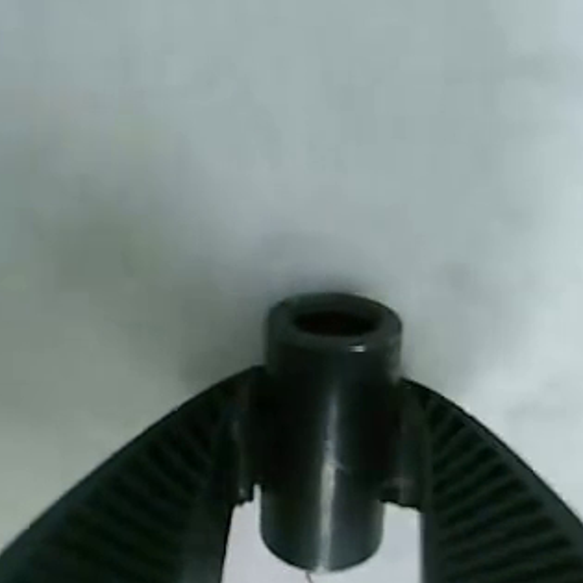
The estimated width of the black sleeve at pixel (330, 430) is 2.7 centimetres.
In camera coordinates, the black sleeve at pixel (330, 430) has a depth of 11.8 centimetres.
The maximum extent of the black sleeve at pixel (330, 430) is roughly 4.2 centimetres.
